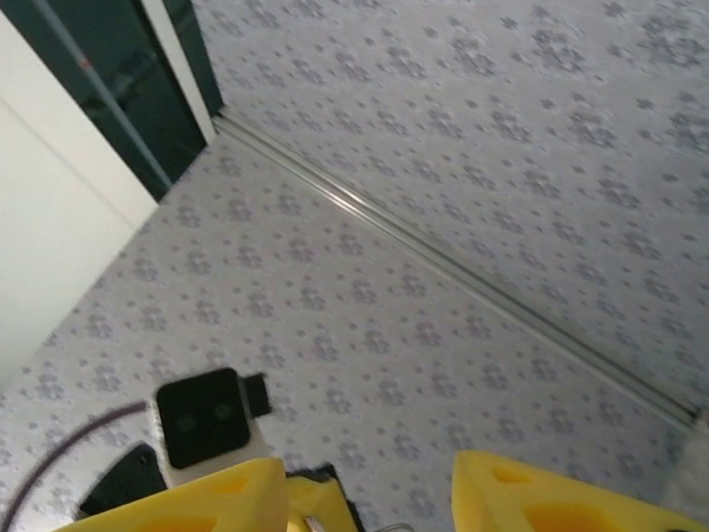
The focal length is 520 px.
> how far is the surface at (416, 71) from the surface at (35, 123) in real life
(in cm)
192.4
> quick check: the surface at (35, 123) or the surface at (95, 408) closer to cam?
surface at (95, 408)
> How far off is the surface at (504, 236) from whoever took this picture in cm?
74.0
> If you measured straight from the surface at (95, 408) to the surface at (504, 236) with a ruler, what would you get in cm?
67.7
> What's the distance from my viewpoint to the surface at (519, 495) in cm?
7.2
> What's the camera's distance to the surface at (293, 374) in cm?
84.2
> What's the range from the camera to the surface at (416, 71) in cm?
56.0
